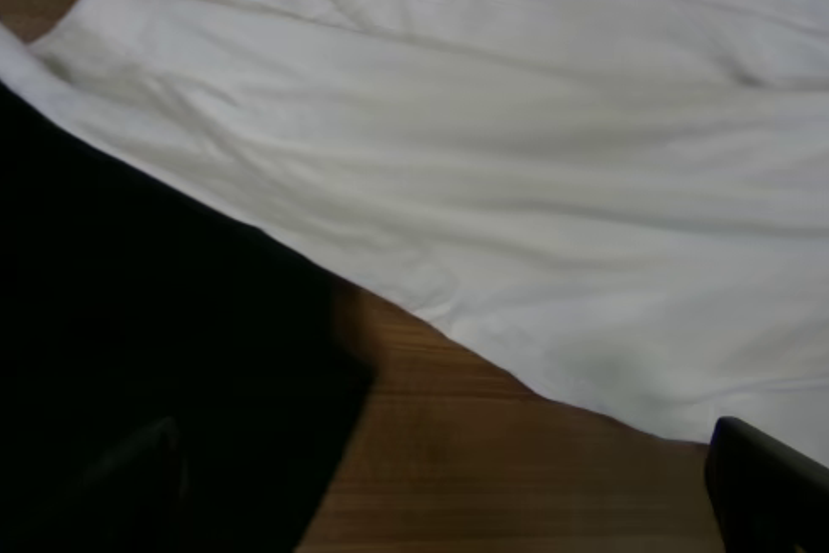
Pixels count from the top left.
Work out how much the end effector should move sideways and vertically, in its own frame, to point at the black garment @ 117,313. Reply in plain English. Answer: To center the black garment @ 117,313 on the tool axis, the gripper moves 0.141m to the left and 0.054m down.
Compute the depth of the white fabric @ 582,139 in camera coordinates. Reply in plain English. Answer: In camera coordinates, the white fabric has a depth of 0.297m.
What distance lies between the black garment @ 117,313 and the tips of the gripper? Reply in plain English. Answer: Measured from the fingertips, the black garment @ 117,313 is 0.196m away.
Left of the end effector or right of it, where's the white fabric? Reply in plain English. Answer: In this image, the white fabric sits on the gripper's right.
